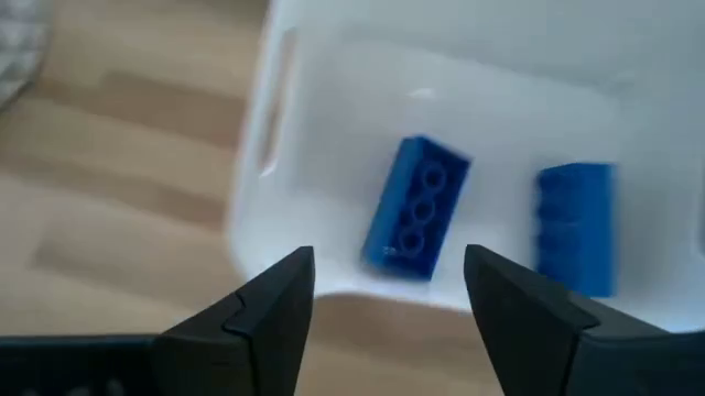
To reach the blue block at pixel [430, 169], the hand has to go right.
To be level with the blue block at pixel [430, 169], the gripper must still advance 0.075 metres.
